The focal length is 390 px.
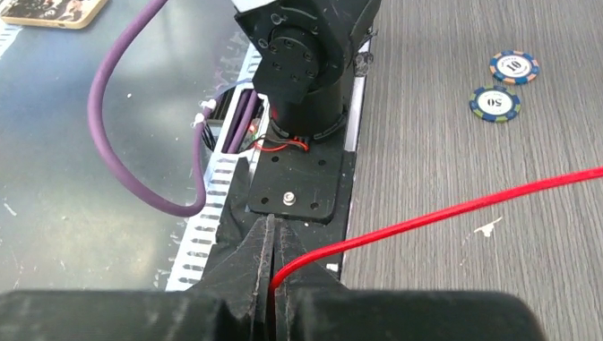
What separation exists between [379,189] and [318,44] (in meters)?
0.131

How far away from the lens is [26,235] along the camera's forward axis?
1.073 feet

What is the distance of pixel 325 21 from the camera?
0.221 m

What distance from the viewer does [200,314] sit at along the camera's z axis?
33 millimetres

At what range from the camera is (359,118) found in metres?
0.354

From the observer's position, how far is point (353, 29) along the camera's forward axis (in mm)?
241

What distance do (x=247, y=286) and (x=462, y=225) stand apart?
0.244m

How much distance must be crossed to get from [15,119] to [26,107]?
0.018 metres

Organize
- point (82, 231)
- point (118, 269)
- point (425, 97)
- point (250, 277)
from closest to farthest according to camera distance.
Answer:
point (250, 277) → point (118, 269) → point (82, 231) → point (425, 97)

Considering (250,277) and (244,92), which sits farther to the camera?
(244,92)

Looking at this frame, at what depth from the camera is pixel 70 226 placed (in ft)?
1.072

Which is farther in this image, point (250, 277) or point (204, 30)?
point (204, 30)

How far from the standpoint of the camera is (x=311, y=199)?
304 millimetres

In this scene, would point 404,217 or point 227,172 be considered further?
point 227,172

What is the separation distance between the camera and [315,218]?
29.6 centimetres

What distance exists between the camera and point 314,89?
0.263 meters

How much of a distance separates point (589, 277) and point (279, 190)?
219 millimetres

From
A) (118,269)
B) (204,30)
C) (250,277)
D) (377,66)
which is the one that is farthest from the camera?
(204,30)

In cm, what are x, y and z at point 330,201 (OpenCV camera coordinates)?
(2.2, 2.4, 30.0)

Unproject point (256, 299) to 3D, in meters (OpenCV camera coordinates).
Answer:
(-0.009, 0.025, 0.073)

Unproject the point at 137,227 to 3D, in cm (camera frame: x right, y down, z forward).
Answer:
(-13.9, 4.8, 31.8)

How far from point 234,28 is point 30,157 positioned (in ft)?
0.845

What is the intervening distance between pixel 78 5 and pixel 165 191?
33.6 centimetres
